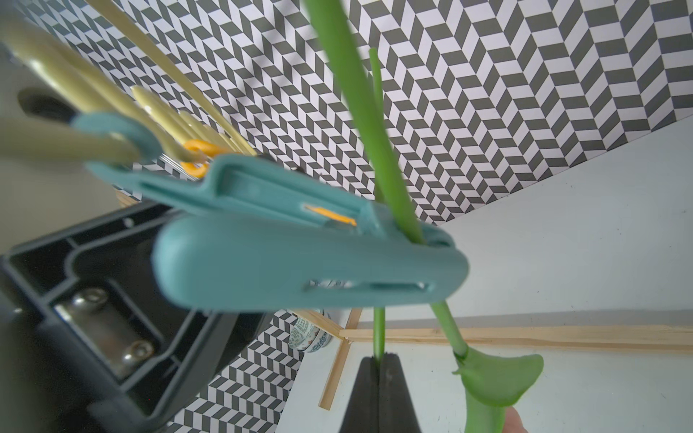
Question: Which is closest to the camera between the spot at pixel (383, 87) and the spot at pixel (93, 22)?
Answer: The spot at pixel (383, 87).

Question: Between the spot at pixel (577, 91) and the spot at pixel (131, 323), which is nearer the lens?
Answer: The spot at pixel (131, 323).

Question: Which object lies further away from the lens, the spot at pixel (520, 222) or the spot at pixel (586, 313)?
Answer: The spot at pixel (520, 222).

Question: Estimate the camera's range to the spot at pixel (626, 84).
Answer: About 30.4 cm.

